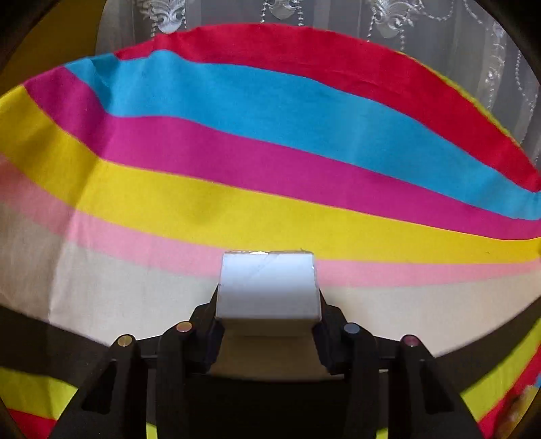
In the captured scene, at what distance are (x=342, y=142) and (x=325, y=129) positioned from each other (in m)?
0.02

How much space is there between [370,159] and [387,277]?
0.10m

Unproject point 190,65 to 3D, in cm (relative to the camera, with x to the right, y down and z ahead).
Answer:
(-6.0, -13.1, 11.7)

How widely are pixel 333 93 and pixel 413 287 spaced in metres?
0.16

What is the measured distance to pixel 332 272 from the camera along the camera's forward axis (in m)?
0.14

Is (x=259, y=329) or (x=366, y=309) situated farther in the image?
(x=366, y=309)

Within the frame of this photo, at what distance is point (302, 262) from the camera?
9.4 cm

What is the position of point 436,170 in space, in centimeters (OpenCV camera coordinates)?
(17.3, -6.3, 15.5)

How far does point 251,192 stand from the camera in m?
0.15

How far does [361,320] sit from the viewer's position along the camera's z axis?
0.11 meters

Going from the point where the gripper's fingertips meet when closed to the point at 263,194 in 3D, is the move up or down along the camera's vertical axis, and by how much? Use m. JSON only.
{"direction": "up", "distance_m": 0.063}

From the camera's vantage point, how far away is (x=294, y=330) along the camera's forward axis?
0.09 meters

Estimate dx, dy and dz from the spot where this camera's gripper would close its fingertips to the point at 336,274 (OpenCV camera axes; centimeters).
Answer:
(4.7, -0.6, 0.4)

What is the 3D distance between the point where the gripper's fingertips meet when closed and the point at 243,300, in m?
0.05

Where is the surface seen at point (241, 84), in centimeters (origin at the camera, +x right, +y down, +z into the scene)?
(-1.9, -11.0, 12.7)

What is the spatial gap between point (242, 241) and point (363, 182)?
11.1cm

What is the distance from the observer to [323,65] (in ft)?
0.39

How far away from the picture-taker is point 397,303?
12.1cm

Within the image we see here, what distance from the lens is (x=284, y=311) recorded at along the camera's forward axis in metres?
0.08

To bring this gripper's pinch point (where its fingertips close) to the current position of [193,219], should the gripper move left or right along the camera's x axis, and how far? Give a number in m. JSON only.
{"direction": "left", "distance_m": 0.049}

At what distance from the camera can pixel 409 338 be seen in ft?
0.20

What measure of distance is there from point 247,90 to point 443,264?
227 millimetres

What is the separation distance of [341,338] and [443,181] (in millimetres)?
207

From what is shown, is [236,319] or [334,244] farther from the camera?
[334,244]
